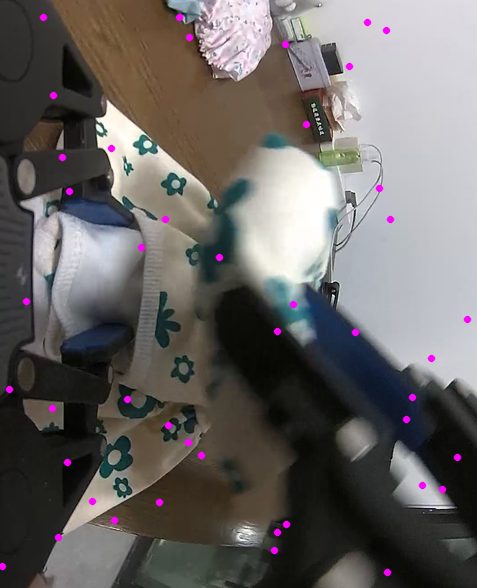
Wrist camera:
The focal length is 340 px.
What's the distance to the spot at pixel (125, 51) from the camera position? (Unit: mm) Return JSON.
{"value_mm": 170}

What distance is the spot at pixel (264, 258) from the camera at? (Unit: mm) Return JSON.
{"value_mm": 89}

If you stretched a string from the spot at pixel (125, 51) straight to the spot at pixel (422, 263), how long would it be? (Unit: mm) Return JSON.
{"value_mm": 924}

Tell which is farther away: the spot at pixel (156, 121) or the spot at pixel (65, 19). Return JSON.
{"value": "spot at pixel (156, 121)"}

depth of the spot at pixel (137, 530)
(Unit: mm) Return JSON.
{"value_mm": 186}

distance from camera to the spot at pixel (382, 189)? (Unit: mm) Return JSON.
{"value_mm": 749}

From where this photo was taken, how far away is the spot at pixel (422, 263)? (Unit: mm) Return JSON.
{"value_mm": 864}

